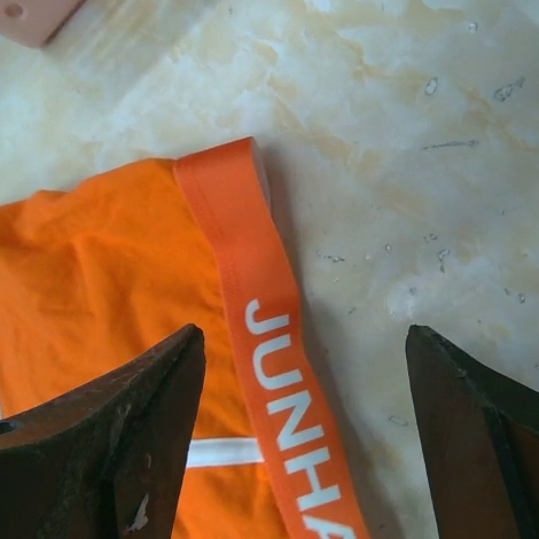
### Tell me the sideways distance I'd have to cover to line up with the underwear at (100, 264). [cm] Round it.
9 left

### How much more forward travel do the fingers need to be level with the underwear at (100, 264) in cm? Round it. Number only.
6

